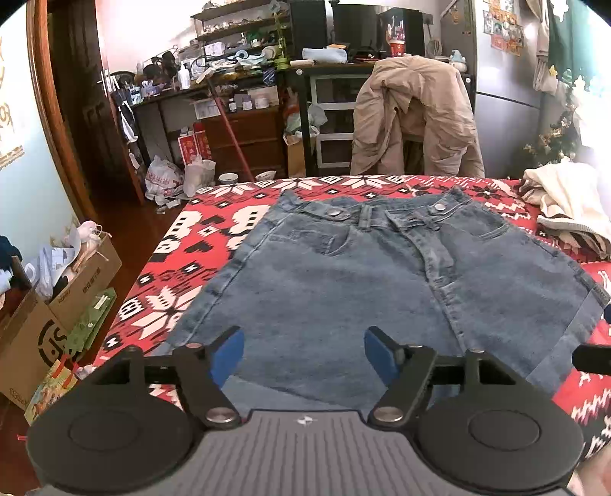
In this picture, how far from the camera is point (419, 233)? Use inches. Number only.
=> 13.8
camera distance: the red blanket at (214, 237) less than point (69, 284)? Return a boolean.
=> True
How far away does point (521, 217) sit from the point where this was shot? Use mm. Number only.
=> 397
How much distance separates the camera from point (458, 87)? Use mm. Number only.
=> 787
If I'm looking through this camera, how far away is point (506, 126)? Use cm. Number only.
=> 120.6
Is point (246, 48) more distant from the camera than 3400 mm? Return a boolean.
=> False
